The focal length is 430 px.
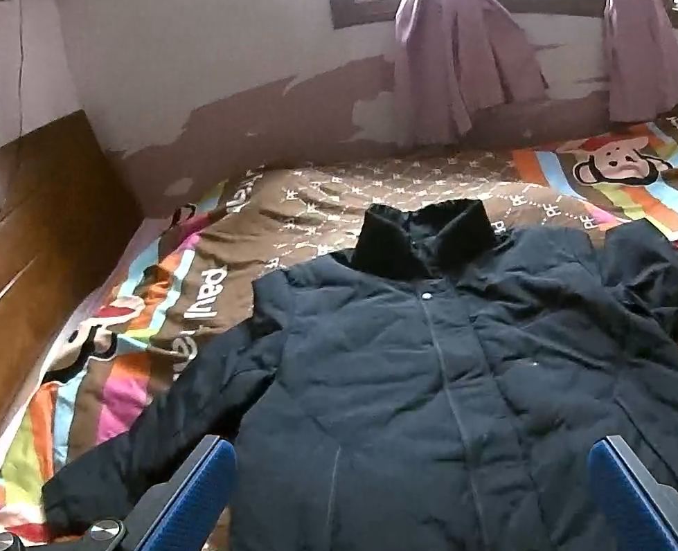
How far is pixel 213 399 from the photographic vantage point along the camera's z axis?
474mm

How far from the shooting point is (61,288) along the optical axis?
94.1 cm

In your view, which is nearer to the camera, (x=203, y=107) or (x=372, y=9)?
(x=372, y=9)

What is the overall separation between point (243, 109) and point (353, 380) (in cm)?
106.7

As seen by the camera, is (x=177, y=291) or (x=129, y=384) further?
(x=177, y=291)

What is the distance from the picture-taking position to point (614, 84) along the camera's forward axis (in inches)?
43.03

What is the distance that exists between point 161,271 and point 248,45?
74.0 centimetres

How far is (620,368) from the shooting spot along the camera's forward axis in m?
0.39

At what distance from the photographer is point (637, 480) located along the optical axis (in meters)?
0.07

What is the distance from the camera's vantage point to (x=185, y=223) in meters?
1.06

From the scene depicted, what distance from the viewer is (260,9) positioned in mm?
1092

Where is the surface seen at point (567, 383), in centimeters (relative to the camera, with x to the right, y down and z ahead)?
(24.7, 11.7, 40.2)

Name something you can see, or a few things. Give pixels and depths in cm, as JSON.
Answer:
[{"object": "dark navy padded jacket", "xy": [441, 439], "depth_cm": 39.0}]

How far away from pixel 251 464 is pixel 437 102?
1.10 meters

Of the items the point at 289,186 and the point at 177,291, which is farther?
the point at 289,186

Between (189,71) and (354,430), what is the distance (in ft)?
4.03

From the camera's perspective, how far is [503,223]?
71.3 centimetres

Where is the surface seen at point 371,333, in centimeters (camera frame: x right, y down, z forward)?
(4.2, 7.4, 54.1)
